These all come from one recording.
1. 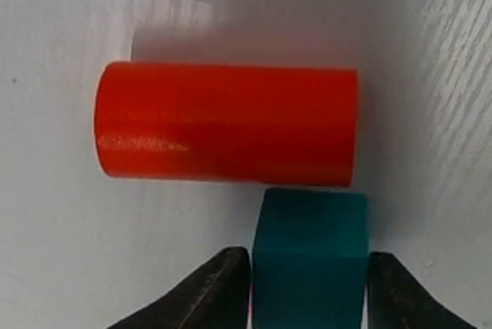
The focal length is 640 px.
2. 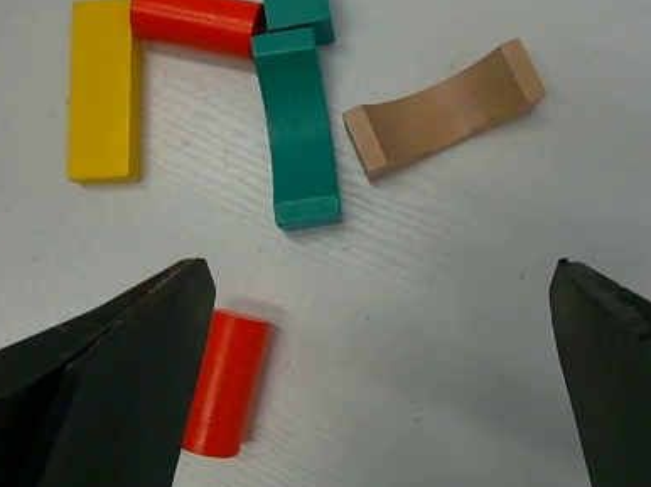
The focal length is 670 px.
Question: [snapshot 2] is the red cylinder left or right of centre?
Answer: left

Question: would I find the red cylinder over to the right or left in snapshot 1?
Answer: left

